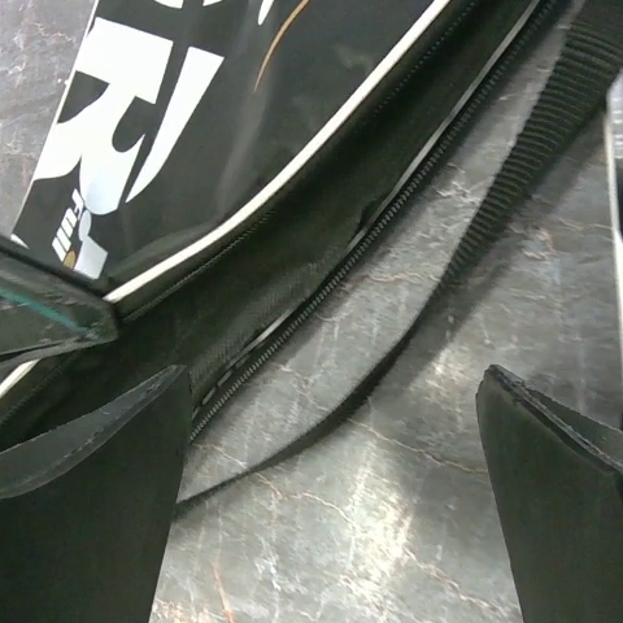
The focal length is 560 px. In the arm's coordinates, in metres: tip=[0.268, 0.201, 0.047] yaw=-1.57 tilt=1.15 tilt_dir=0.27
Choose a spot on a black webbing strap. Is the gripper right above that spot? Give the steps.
Black webbing strap: pixel (611, 26)
Going straight down, the gripper lands at: (394, 384)
Offset right in the image ≈ 0.072 m
Offset up in the image ≈ 0.101 m
Image right, in the arm's axes = (cos(yaw), sin(yaw)) = (cos(-1.57), sin(-1.57)) = (0.001, -1.000)
Image up, in the arm's axes = (-sin(yaw), cos(yaw)) = (1.000, 0.001)
Move = offset right × image right + offset up × image up = 0.072 × (0.001, -1.000) + 0.101 × (1.000, 0.001) = (0.101, -0.072) m
Goal = tip + move = (0.268, 0.201) + (0.101, -0.072) = (0.369, 0.129) m
Length of the move = √(0.101² + (-0.072)²) = 0.124 m
Lined up (within 0.02 m)? 0.124 ≥ 0.02, so no
